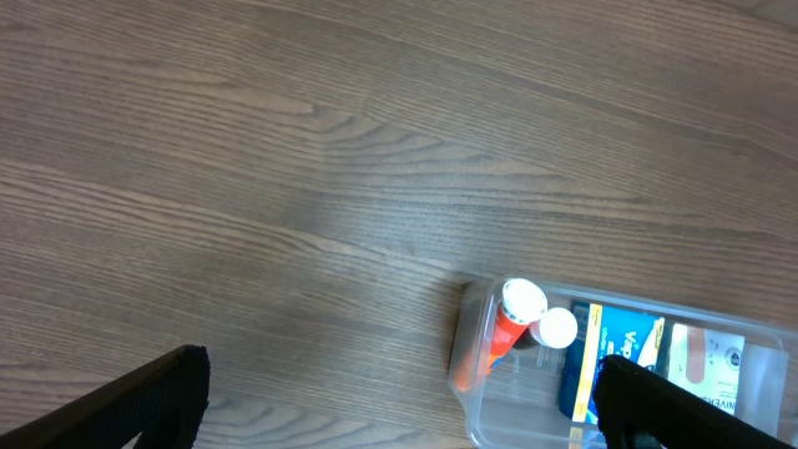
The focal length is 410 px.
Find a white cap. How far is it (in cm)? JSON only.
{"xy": [552, 331], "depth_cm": 29.4}
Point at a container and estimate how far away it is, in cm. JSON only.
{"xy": [514, 417], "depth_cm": 40.0}
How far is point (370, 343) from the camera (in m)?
0.386
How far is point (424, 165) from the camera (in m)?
0.407
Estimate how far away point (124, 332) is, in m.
0.352
